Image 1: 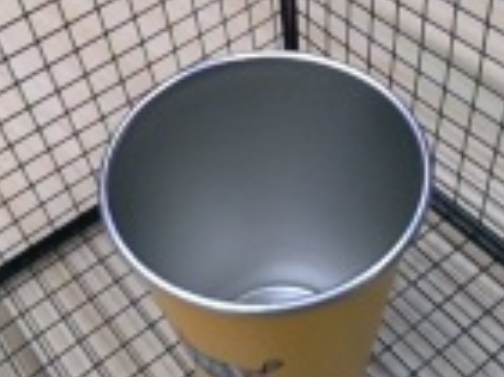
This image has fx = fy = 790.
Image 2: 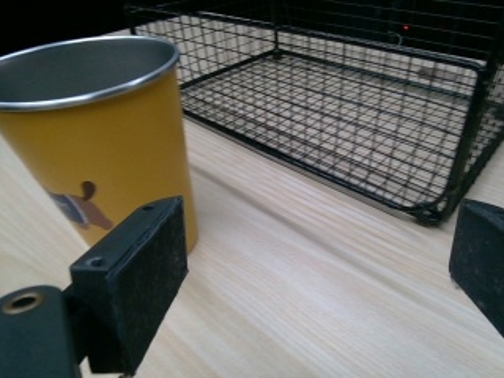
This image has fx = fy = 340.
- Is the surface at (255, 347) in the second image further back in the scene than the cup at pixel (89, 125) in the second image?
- yep
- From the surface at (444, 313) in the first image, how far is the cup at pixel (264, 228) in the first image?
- 75 millimeters
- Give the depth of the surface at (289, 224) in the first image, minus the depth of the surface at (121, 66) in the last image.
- 96 millimeters
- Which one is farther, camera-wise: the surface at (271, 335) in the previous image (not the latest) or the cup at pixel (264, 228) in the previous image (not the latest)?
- the cup at pixel (264, 228) in the previous image (not the latest)
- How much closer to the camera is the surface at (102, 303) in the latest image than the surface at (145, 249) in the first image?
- 167 millimeters
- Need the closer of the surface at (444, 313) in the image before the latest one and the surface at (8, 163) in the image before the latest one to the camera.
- the surface at (444, 313) in the image before the latest one
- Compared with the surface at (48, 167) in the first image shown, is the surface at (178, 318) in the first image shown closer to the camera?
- yep
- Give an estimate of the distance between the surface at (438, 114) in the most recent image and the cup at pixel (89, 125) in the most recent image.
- 308 millimeters
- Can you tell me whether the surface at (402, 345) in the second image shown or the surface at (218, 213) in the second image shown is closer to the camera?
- the surface at (402, 345) in the second image shown
